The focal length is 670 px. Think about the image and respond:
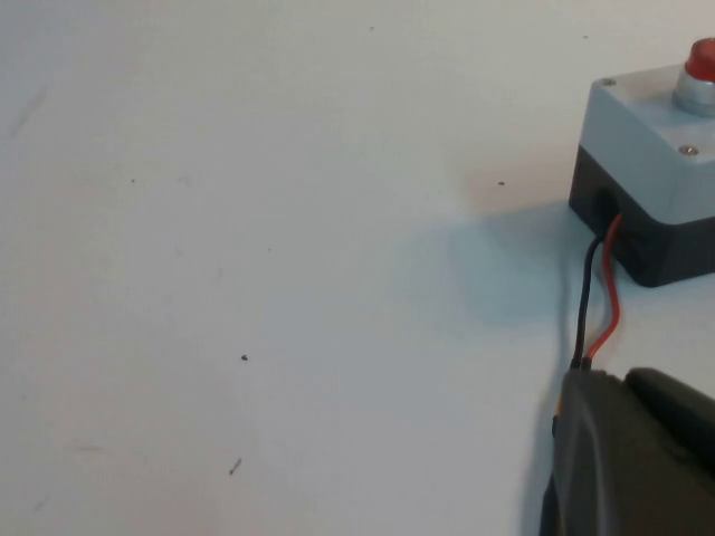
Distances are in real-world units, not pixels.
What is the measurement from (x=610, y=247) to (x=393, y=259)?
9.9cm

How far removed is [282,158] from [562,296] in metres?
0.188

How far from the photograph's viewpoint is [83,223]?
0.372m

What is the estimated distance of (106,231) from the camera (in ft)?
1.199

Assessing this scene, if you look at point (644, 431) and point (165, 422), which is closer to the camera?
point (644, 431)

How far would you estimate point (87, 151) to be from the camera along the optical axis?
43.0cm

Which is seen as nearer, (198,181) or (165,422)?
(165,422)

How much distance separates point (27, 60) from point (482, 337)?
1.460 ft

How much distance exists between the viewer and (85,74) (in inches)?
20.18

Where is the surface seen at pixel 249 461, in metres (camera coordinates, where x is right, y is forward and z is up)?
(-0.037, 0.252, -0.069)

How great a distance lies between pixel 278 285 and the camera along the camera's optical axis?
322 millimetres

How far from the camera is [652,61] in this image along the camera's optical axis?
45.5 cm

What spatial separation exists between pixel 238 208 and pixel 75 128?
0.157 meters

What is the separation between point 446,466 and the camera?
0.801 feet

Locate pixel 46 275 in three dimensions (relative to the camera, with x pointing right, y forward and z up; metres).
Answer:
(-0.152, 0.342, 0.001)

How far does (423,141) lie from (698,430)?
331 millimetres

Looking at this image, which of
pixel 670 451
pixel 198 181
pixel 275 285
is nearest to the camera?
pixel 670 451

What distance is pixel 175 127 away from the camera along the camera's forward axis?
17.43 inches

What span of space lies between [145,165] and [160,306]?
0.422 feet

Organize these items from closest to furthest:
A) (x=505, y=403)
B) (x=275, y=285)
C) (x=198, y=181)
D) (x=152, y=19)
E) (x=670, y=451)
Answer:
(x=670, y=451), (x=505, y=403), (x=275, y=285), (x=198, y=181), (x=152, y=19)

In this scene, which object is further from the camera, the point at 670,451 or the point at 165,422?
the point at 165,422

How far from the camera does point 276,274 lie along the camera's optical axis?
1.078 ft

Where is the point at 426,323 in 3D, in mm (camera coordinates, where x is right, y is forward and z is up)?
(33, 297, -20)
